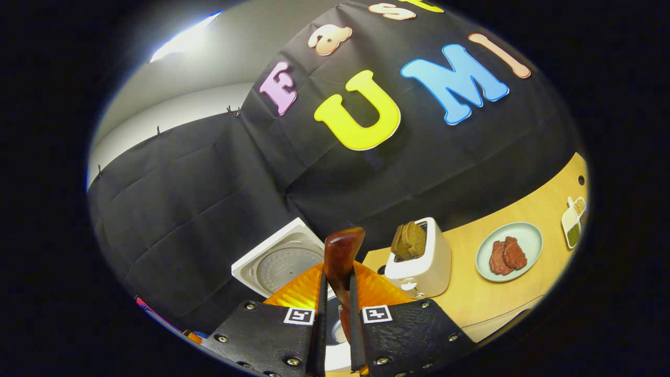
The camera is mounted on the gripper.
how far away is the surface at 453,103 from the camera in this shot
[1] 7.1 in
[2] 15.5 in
2
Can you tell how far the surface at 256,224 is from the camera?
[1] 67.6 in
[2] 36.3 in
2
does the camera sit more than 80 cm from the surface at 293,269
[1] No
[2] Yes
1
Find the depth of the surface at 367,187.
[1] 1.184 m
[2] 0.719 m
2
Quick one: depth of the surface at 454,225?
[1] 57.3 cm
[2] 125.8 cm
1
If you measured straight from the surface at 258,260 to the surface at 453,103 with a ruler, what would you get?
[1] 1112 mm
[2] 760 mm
2
